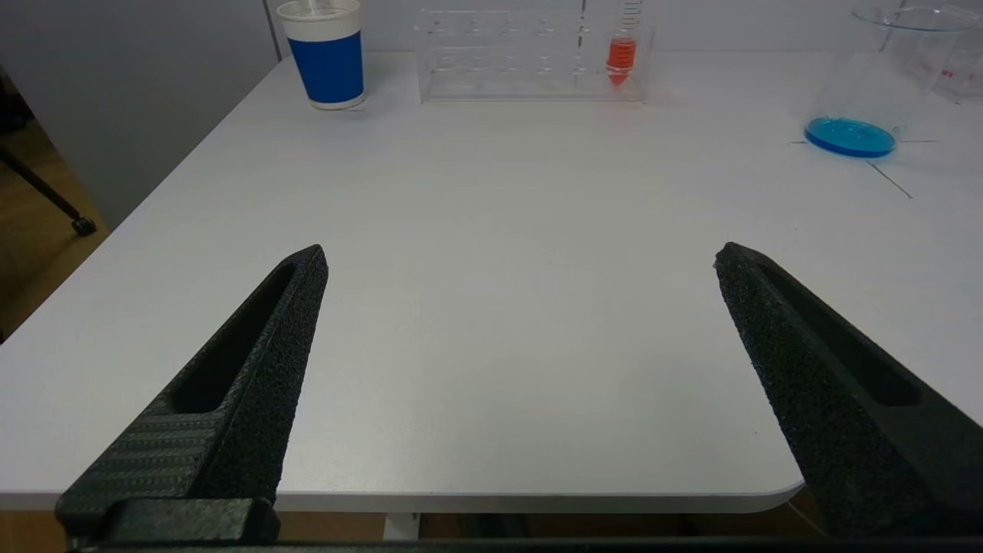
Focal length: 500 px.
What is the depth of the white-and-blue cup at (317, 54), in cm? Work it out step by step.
True size ≈ 6.4 cm
Endpoints: (294, 56), (361, 52)
Size in pixels = √((361 - 294)² + (56 - 52)²) = 67 px
Distance from the camera = focal length · true size / size in pixels = 500 · 6.4 / 67 = 47.8 cm
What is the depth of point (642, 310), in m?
0.288
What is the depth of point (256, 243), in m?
0.340
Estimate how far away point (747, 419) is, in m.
0.234
